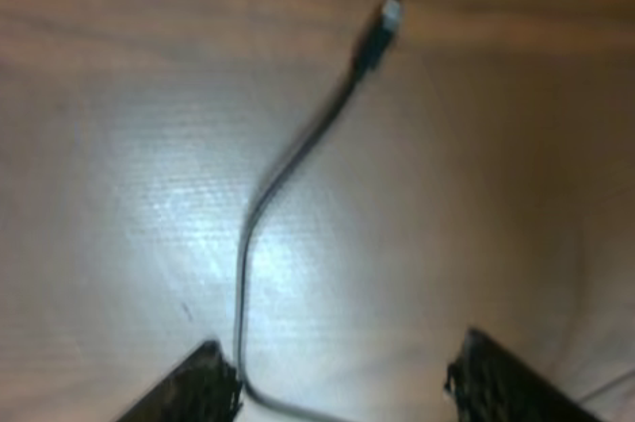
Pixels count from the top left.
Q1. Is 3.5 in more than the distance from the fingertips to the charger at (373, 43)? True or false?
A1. false

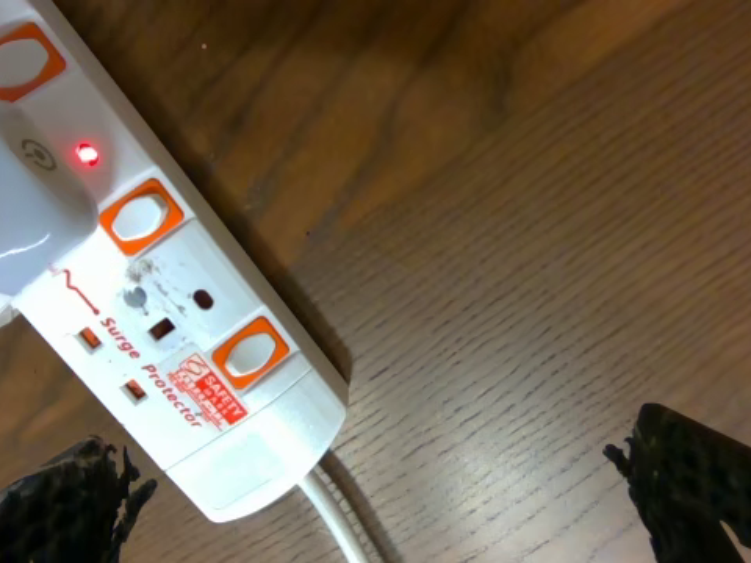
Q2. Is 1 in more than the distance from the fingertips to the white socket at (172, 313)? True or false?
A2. false

